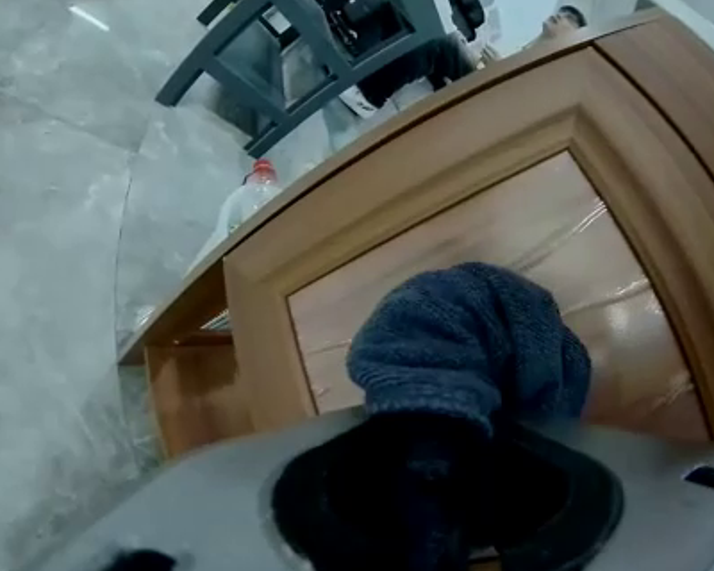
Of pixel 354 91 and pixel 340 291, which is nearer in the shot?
pixel 340 291

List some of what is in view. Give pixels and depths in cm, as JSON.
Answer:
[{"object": "blue cloth", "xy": [470, 345], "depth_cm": 8.7}, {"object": "wooden cabinet door", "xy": [400, 250], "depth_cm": 13.4}]

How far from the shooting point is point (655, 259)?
0.210 feet

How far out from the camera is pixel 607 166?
0.249 feet

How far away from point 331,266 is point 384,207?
0.04 m

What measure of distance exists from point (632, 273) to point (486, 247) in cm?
6.5

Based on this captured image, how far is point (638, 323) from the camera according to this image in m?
0.07

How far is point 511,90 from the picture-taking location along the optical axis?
0.329 feet

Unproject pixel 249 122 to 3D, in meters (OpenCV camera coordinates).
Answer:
(-0.442, -0.602, 0.943)

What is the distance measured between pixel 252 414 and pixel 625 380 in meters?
0.20

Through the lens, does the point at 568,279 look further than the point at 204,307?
No

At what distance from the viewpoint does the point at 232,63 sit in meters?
0.64

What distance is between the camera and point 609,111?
0.07m

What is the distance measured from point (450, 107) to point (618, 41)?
0.11m

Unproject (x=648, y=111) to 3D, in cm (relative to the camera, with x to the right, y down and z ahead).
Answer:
(12.8, -8.1, 6.1)

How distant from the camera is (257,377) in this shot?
16.9cm

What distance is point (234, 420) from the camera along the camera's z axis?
0.40 meters
